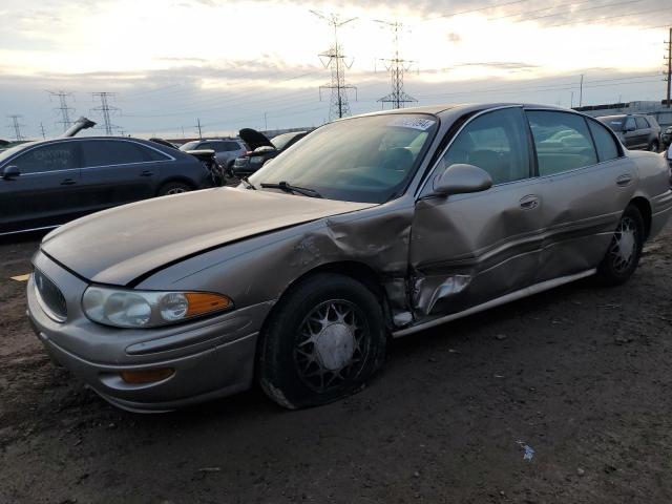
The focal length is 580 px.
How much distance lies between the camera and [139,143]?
8.78 metres

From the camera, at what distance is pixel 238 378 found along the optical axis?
2666mm

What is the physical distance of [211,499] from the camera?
7.58 feet

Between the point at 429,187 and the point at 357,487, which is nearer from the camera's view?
the point at 357,487

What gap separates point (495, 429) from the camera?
277cm

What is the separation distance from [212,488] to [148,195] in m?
6.89

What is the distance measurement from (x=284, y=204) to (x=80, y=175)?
582 cm

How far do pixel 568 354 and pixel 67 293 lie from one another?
2.90 meters

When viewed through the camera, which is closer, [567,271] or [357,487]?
[357,487]

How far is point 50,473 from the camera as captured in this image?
251 centimetres

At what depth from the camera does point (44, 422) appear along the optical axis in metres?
2.91

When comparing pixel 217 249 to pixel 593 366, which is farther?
pixel 593 366

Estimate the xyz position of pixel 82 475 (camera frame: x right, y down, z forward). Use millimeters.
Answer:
(-1090, 959, 2486)

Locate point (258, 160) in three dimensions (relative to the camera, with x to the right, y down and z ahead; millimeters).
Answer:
(-1986, -2364, 14883)

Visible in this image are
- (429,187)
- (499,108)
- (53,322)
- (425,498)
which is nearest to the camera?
(425,498)

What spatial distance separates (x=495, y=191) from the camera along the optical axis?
12.0 feet

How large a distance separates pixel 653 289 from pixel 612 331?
120 cm

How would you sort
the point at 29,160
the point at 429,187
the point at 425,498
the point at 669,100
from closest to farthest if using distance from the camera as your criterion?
the point at 425,498 → the point at 429,187 → the point at 29,160 → the point at 669,100

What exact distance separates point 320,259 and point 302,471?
982mm

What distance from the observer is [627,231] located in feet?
15.7

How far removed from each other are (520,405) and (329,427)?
1008 millimetres

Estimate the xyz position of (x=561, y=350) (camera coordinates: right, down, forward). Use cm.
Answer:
(144, 63, 370)

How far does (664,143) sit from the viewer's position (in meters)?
23.1
